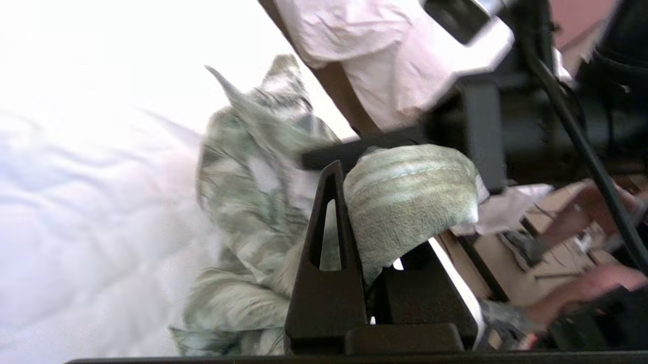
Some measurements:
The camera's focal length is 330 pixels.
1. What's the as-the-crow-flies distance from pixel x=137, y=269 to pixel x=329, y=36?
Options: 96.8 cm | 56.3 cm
96.8 cm
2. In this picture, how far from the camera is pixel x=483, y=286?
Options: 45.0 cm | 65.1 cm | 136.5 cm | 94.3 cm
136.5 cm
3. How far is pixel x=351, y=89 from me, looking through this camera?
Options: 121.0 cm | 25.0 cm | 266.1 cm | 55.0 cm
121.0 cm
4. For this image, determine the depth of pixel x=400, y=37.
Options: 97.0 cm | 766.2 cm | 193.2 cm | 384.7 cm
97.0 cm
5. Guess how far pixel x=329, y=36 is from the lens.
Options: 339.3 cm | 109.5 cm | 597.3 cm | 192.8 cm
109.5 cm
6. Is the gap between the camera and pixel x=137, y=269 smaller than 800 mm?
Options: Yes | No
Yes
